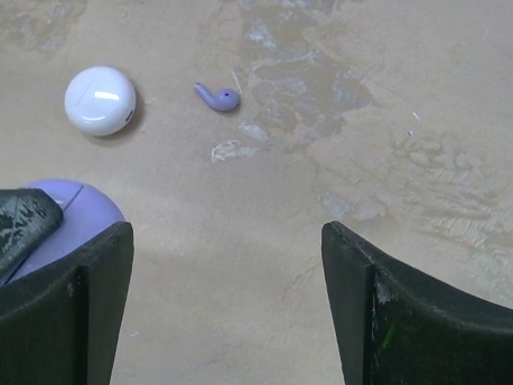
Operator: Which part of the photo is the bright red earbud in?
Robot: The earbud is purple, not red; it's near the top.
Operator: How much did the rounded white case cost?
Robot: I can't tell the price of the case from the photo.
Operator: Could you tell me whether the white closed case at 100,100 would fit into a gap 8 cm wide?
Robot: yes
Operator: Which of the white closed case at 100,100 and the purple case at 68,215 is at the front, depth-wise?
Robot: the purple case
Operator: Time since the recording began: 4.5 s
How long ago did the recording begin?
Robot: 4.5 seconds ago
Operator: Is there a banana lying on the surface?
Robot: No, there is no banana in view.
